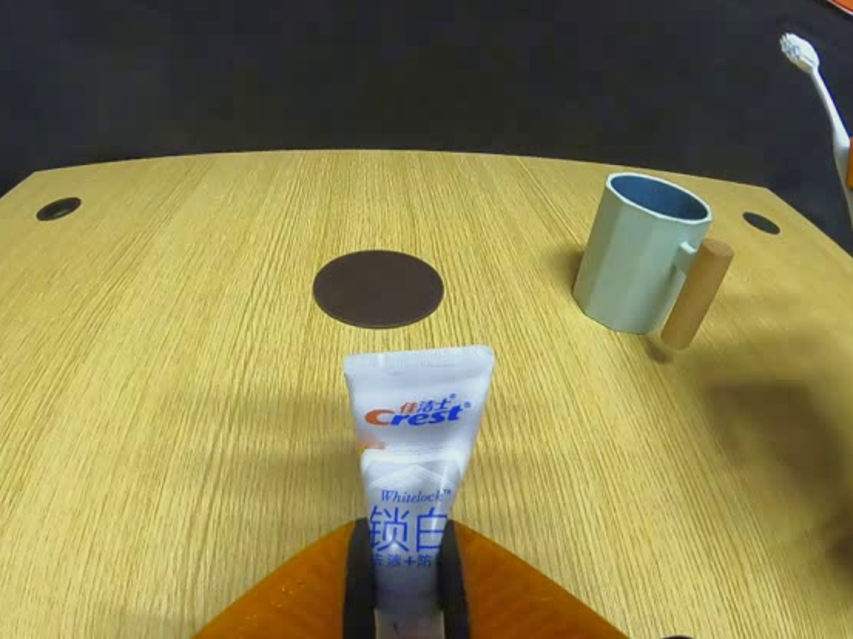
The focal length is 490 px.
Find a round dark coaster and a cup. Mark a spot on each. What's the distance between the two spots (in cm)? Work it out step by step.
Round dark coaster: at (375, 287), depth: about 36.4 cm
Cup: at (656, 264), depth: about 30.1 cm
Offset in the image plane: about 19.4 cm
Depth offset = 36.4 - 30.1 = 6.3 cm
Total distance = sqrt(offset in the image plane^2 + depth offset^2) = sqrt(19.4^2 + 6.3^2) = 20.4 cm
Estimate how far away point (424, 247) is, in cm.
41.8
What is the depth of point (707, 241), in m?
0.26
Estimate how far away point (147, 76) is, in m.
0.50
